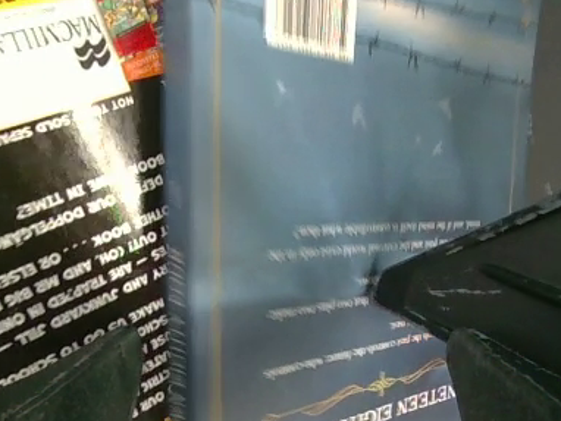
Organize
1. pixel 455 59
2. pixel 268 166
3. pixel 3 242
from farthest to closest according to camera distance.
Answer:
pixel 455 59, pixel 268 166, pixel 3 242

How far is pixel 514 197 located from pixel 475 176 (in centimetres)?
2.7

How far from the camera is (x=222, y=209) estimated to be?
0.152 metres

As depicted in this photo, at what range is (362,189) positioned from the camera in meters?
0.177

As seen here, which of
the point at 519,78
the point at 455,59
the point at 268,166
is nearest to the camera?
the point at 268,166

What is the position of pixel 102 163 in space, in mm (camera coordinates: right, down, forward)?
(-44, -11, 145)

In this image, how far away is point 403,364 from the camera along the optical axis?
7.55 inches

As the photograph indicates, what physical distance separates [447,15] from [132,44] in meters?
0.105

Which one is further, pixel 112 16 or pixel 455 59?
pixel 455 59

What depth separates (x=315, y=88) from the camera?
165 mm

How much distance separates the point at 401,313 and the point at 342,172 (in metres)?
0.046

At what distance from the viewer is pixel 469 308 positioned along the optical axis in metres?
0.157

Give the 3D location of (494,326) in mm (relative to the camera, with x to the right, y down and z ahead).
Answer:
(58, 31, 151)

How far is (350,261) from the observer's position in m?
0.176

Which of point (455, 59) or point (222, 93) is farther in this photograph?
point (455, 59)

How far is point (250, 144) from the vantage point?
155 mm

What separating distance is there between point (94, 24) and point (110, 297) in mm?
67

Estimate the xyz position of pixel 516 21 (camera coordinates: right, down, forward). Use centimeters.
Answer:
(8.7, -7.0, 21.5)

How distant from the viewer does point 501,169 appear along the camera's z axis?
21.5 cm

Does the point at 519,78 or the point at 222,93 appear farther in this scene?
the point at 519,78

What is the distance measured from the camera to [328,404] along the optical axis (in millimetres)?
175

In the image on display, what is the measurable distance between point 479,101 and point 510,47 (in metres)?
0.027

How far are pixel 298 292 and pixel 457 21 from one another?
0.107 meters
